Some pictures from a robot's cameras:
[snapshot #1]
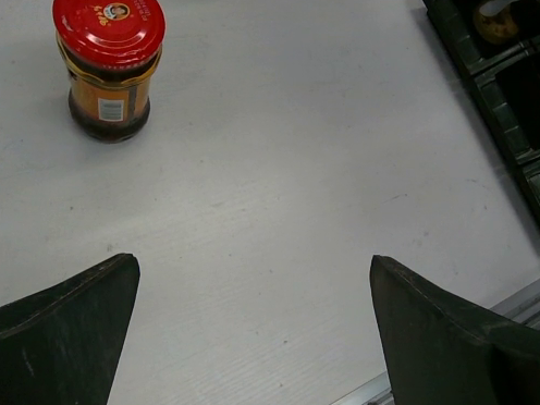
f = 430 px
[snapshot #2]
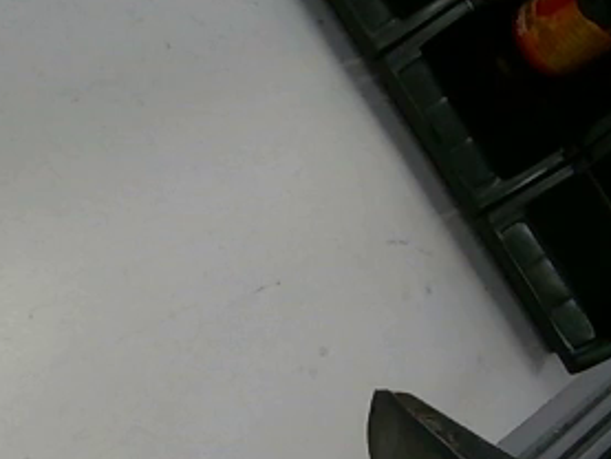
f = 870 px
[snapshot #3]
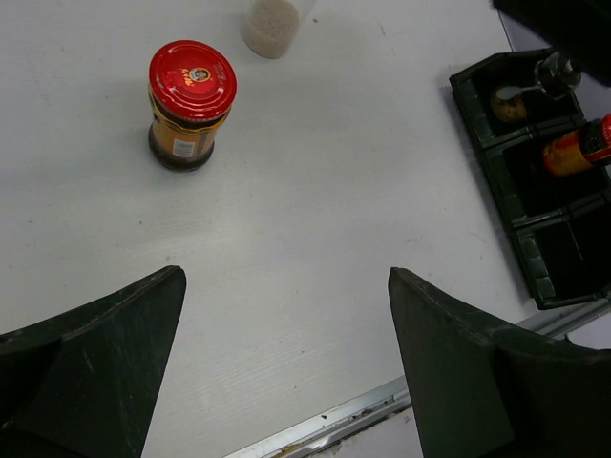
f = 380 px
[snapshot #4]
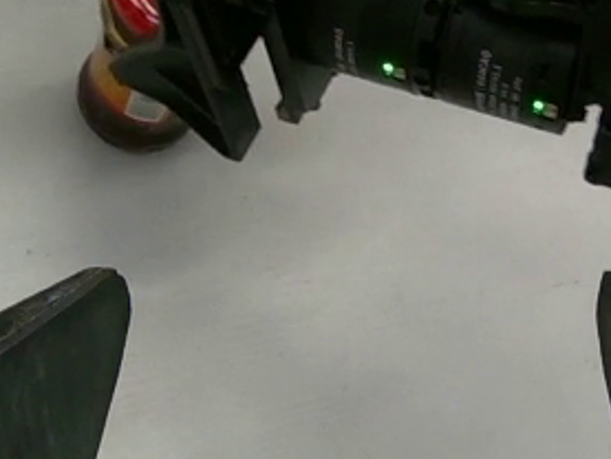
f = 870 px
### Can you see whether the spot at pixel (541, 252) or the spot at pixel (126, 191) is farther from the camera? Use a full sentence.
Of the two, the spot at pixel (541, 252) and the spot at pixel (126, 191), the farther is the spot at pixel (541, 252).

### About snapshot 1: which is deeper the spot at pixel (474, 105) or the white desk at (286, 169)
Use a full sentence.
Of the pair the spot at pixel (474, 105) and the white desk at (286, 169), the one farther out is the spot at pixel (474, 105).

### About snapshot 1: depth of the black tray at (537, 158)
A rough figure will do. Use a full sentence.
Looking through the camera, the black tray at (537, 158) is about 497 mm away.

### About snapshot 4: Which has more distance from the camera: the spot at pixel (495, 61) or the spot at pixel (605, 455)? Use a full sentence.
Of the two, the spot at pixel (605, 455) and the spot at pixel (495, 61), the farther is the spot at pixel (605, 455).

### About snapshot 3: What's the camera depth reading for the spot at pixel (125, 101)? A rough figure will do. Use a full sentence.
Looking through the camera, the spot at pixel (125, 101) is about 395 mm away.

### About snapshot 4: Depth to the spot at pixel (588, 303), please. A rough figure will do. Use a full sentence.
The estimated depth of the spot at pixel (588, 303) from the camera is 561 mm.

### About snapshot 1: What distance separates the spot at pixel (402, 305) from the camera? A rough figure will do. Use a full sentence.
From where the picture was taken, the spot at pixel (402, 305) is about 115 mm away.

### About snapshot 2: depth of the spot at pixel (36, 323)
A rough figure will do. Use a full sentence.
The picture puts the spot at pixel (36, 323) at a depth of 417 mm.

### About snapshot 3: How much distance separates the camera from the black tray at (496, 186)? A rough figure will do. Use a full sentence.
The black tray at (496, 186) lies at roughly 542 mm from the camera.

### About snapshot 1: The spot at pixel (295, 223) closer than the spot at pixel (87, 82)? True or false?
False.

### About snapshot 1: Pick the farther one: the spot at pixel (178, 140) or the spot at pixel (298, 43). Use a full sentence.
Between the spot at pixel (298, 43) and the spot at pixel (178, 140), the one that lies farther from the camera is the spot at pixel (298, 43).

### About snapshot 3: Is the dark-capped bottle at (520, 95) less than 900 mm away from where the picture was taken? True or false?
True.

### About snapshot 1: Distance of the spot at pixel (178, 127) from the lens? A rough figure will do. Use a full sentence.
Measured from the camera, the spot at pixel (178, 127) is 404 mm away.

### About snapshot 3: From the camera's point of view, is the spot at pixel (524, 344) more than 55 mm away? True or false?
True.

